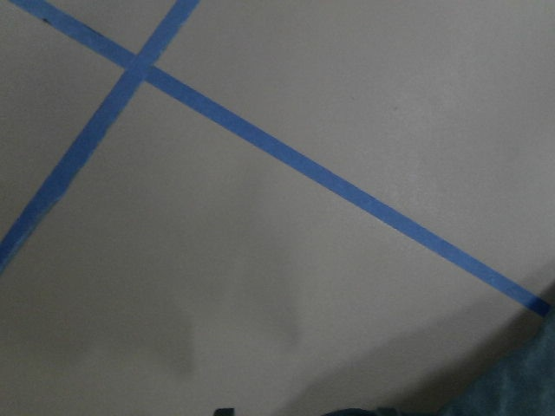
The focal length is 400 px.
Using depth, how far is the spot at pixel (x=479, y=341) from the spot at pixel (x=438, y=275)? Use inches. Format: JSON
Answer:
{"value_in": 1.8}
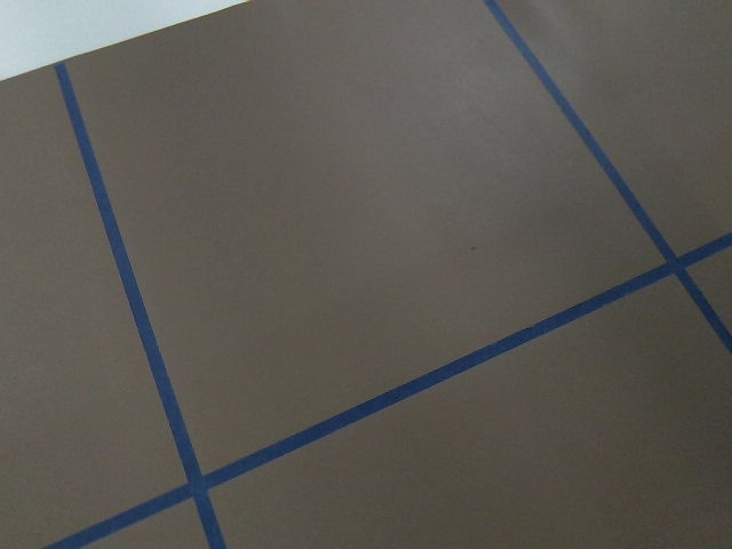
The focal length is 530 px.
Using depth, how far is the spot at pixel (x=251, y=339) from the spot at pixel (x=389, y=376)? Use inches. Format: JSON
Answer:
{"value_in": 4.2}
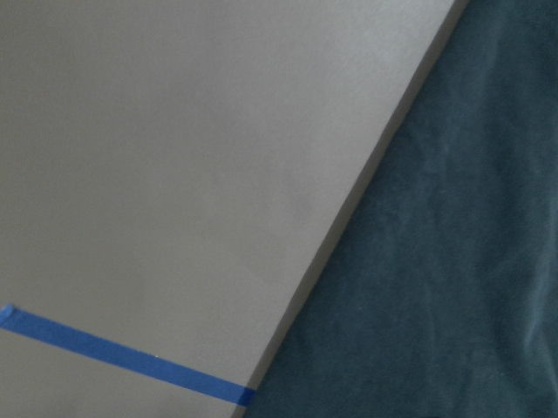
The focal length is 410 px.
Using depth, how far is the spot at pixel (x=260, y=255) from the spot at pixel (x=147, y=345)? Use inches. Format: JSON
Answer:
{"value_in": 2.7}
